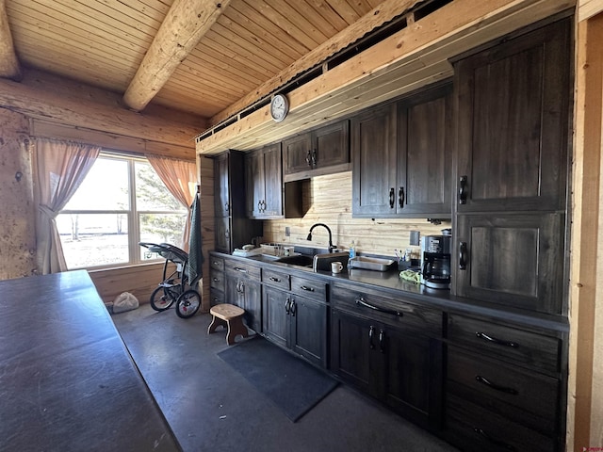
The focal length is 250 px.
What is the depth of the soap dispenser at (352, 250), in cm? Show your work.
Opposite edges: (352, 240), (352, 258)
Physical span ~ 20.2 cm
Span in the image = 258 - 240 = 18 px
Depth = focal length * physical span / span in the image = 250 * 20.2 / 18 = 280.6 cm
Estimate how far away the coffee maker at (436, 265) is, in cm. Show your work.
Opposite edges: (436, 235), (435, 288)
Physical span ~ 38.3 cm
Span in the image = sqrt((436 - 435)**2 + (288 - 235)**2) = 53 px
Depth = focal length * physical span / span in the image = 250 * 38.3 / 53 = 180.7 cm
